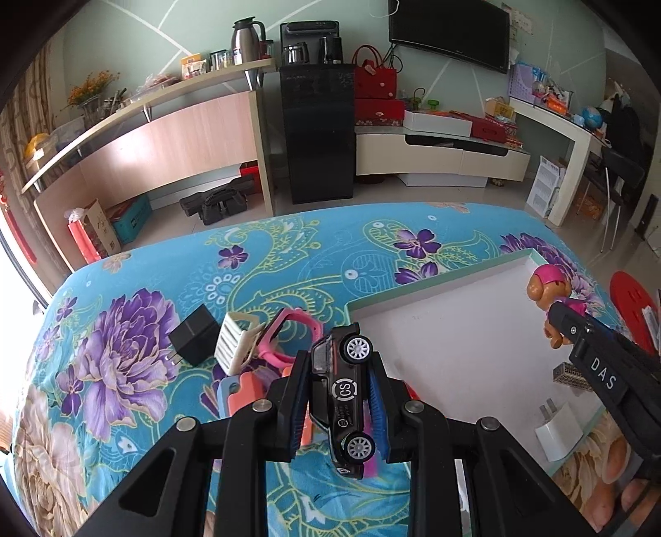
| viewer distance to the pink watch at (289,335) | 9.7 inches |
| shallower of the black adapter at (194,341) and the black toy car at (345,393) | the black toy car |
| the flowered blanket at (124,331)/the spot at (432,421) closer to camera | the spot at (432,421) |
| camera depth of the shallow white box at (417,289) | 9.9 inches |
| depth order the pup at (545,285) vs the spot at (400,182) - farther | the spot at (400,182) |
